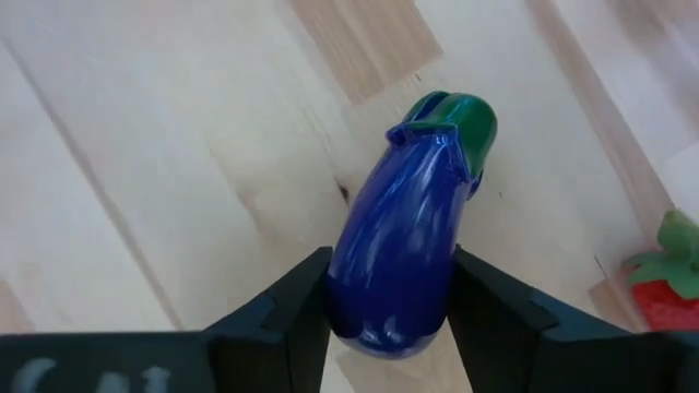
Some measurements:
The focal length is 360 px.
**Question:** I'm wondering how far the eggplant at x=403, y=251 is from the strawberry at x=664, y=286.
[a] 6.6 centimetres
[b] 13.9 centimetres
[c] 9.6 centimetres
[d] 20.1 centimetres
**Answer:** c

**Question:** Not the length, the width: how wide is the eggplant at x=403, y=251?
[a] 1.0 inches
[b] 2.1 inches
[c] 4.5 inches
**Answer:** a

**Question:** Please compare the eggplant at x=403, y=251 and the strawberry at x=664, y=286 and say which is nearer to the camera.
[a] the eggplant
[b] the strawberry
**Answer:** a

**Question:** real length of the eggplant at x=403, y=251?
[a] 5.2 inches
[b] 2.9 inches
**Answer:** b

